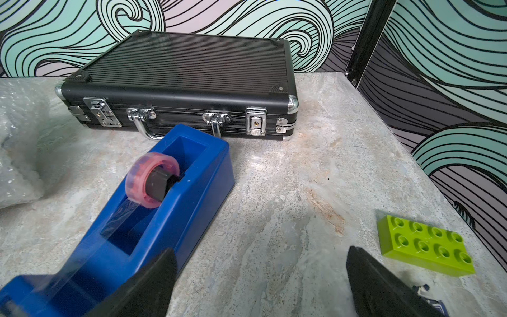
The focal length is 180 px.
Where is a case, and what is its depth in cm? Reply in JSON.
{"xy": [186, 62], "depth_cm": 27.1}
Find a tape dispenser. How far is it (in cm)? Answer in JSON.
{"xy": [175, 205], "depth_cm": 12.8}
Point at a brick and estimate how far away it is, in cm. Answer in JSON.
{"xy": [425, 244], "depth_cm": 16.3}
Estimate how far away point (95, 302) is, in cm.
10.6
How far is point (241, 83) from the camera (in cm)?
24.4
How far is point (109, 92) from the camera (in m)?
0.215
